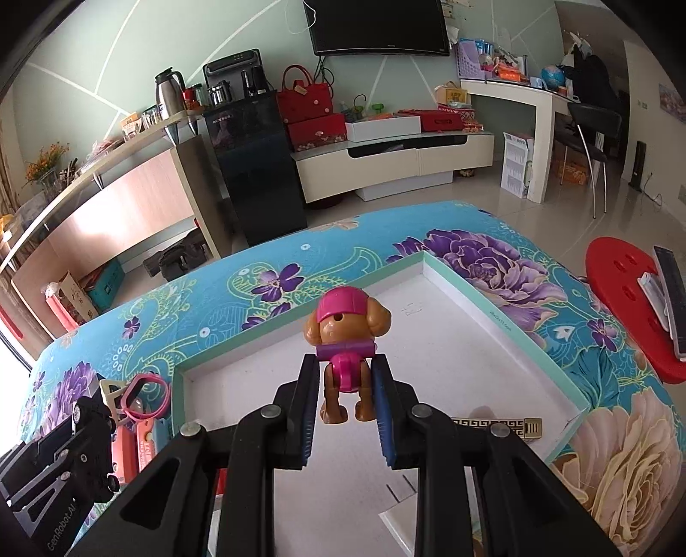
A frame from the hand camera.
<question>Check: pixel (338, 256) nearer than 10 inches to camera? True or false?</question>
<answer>false</answer>
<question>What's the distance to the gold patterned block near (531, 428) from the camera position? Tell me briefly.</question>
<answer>I'd say 5.1 inches.</answer>
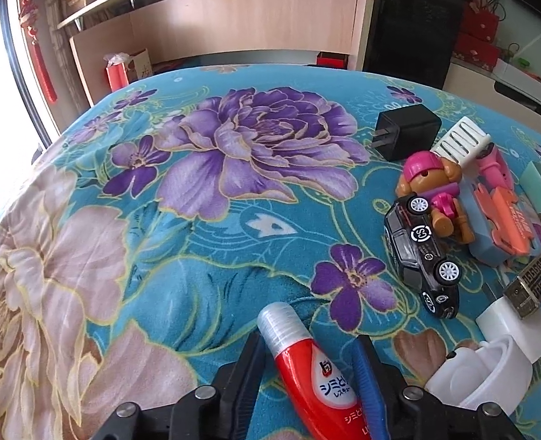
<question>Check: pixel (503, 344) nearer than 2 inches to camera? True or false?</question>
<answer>false</answer>
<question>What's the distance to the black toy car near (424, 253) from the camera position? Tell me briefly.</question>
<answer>I'd say 4.5 inches.</answer>
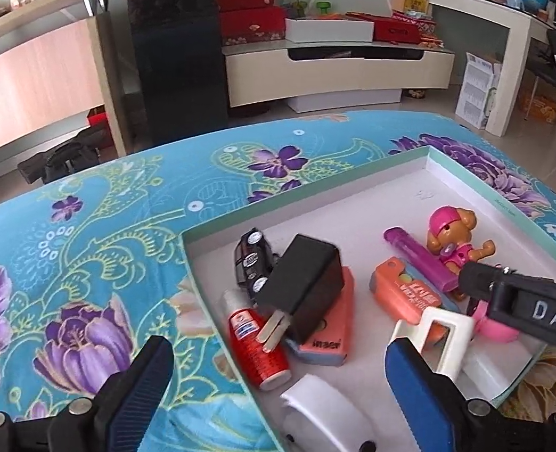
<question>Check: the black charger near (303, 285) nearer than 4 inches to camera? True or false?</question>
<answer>false</answer>
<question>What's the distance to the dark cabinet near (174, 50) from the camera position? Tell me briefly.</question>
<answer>I'd say 40.2 inches.</answer>
